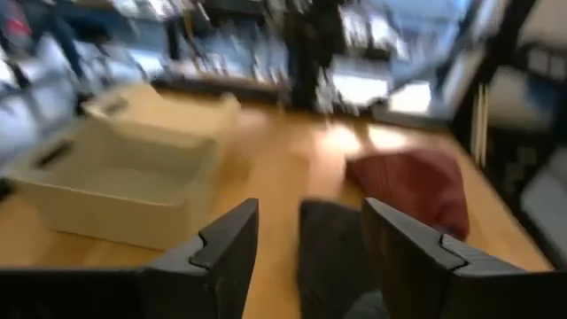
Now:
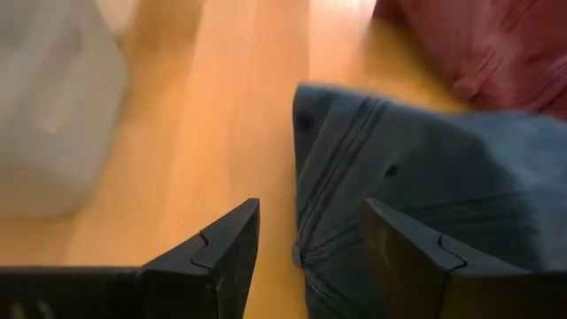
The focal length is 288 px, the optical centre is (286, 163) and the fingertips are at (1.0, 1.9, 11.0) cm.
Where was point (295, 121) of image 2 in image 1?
[300, 214]
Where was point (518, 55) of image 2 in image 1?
[416, 201]
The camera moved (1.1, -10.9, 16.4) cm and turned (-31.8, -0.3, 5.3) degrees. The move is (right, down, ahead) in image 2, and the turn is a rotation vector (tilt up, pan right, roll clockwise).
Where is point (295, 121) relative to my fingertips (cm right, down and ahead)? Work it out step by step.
Match in image 1: (300, 214)
Lens distortion: small
Without the rotation = (300, 214) rotated by (31.8, 0.3, -5.3) degrees = (300, 47)
Parallax in y = 47 - 121 = -74 px
Pixels from centre = 47 - 163 = -116 px
Depth = (focal length · move down - pixels from centre · move ahead) / parallax = (288 · (-10.9) - (-116) · 16.4) / (-74) = (-3139.2 - (-1902.4)) / (-74) = -1236.8 / (-74) = 16.7 cm
Right of the camera = (x - centre x) · depth / focal length = (295 - 286) · 16.7 / 288 = 0.5 cm
Down from the camera = (y - centre y) · depth / focal length = (121 - 163) · 16.7 / 288 = -2.4 cm
Offset = (right, down, depth) - fingertips = (0.5, -2.4, 16.7) - (1.0, 1.9, 11.0) = (-0.5, -4.3, 5.7) cm
Between the fingers? no
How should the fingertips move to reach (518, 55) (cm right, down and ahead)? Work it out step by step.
Match in image 1: (416, 201)
Lens distortion: small
Without the rotation = (416, 201) rotated by (31.8, 0.3, -5.3) degrees = (426, 19)
Parallax in x = 426 - 518 = -92 px
Pixels from centre = 426 - 286 = 140 px
Depth = (focal length · move right - pixels from centre · move ahead) / parallax = (288 · 1.1 - 140 · 16.4) / (-92) = (316.8 - 2296) / (-92) = -1979.2 / (-92) = 21.5 cm
Right of the camera ≈ 17.6 cm
Down from the camera ≈ -8.2 cm
Offset = (right, down, depth) - fingertips = (17.6, -8.2, 21.5) - (1.0, 1.9, 11.0) = (16.6, -10.1, 10.5) cm
Between the fingers? no
